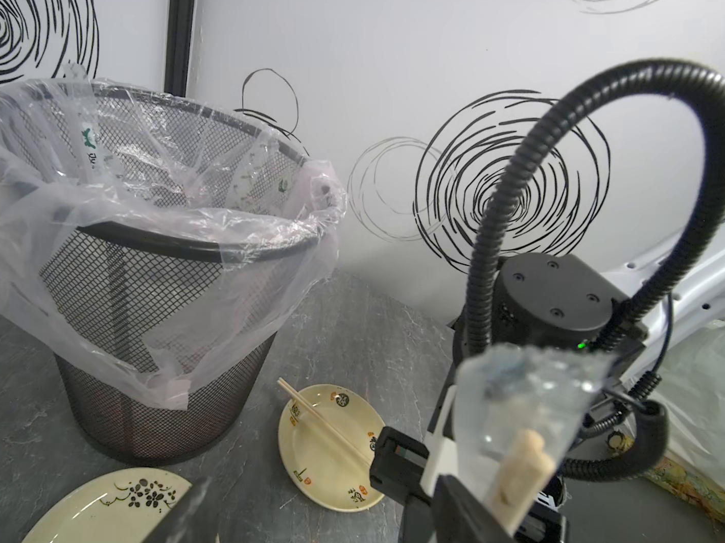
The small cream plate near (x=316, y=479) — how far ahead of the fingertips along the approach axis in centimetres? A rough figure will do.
20
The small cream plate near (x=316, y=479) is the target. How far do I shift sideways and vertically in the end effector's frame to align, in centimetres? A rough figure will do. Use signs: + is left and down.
1, 26
